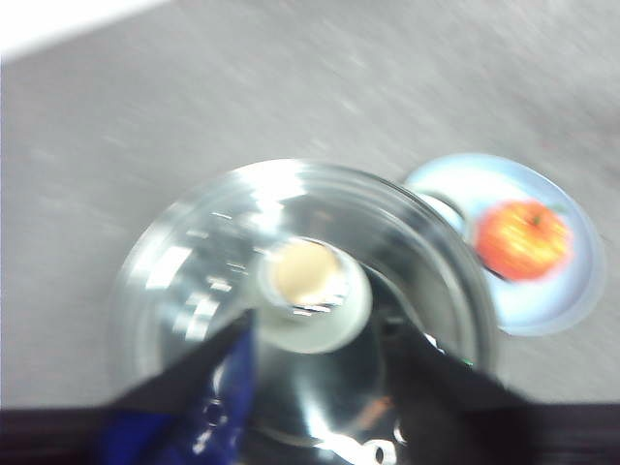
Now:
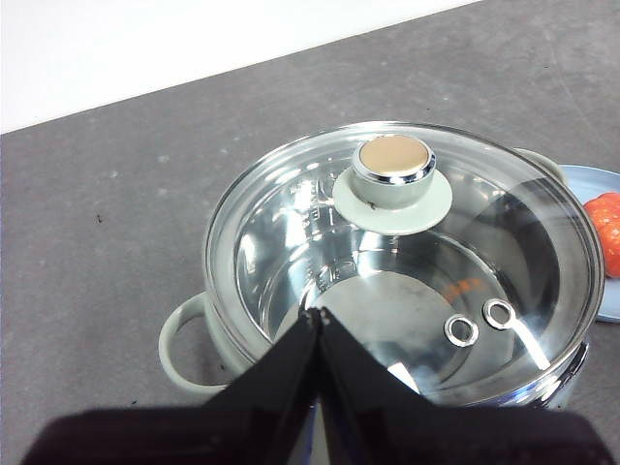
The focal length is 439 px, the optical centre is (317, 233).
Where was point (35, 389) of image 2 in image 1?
out of view
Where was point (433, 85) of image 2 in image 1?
[341, 40]
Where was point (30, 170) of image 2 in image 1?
out of view
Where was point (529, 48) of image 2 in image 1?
out of view
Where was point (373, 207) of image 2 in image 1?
[287, 323]
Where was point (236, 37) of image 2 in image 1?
out of view
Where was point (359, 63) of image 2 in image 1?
[258, 5]
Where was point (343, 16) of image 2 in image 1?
out of view
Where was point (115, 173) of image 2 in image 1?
out of view
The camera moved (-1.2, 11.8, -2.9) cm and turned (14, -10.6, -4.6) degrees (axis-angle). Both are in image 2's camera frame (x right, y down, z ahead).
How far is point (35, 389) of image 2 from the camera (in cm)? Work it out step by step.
Match in image 1: out of view, so can't triangulate
Depth by eye: about 36.8 cm
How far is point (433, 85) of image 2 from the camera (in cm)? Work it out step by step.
Match in image 1: (341, 40)
Lens distortion: small
With the camera's turn undone = (341, 40) rotated by (-14, 10.6, 4.6) degrees = (431, 160)
Shift in y = 160 - 85 = 75 px
Pixels from centre = 160 - 233 = -73 px
Depth = (focal length * move down - pixels from centre * move ahead) / shift = (439 * 11.8 - (-73) * (-2.9)) / 75 = (5180.2 - 211.7) / 75 = 4968.5 / 75 = 66.2 cm
